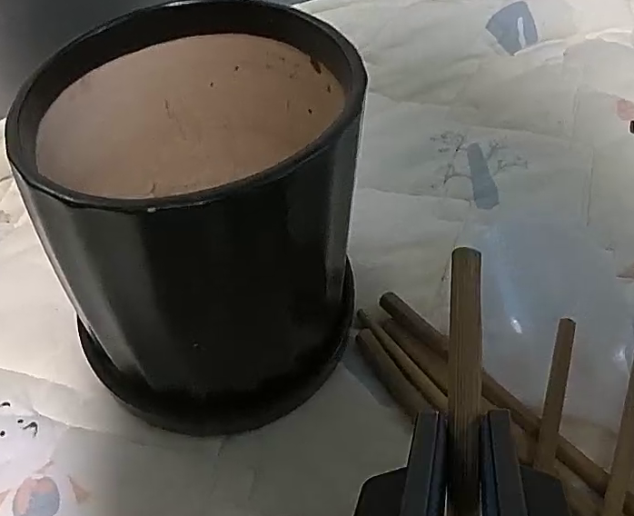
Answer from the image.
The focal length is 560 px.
### Looking at this photo, what's the depth of the spot at pixel (578, 10)? I need it in cm.
~37.7 cm

### Looking at this photo, what's the depth of the spot at pixel (408, 212)? I need it in cm.
~26.5 cm

### Looking at this photo, what's the depth of the spot at pixel (280, 14)? I need it in cm.
~17.5 cm

### Looking at this photo, what's the depth of the spot at pixel (574, 143)? I need it in cm.
~30.3 cm

### Looking at this photo, what's the depth of the spot at pixel (97, 368)? I need it in cm.
~19.7 cm

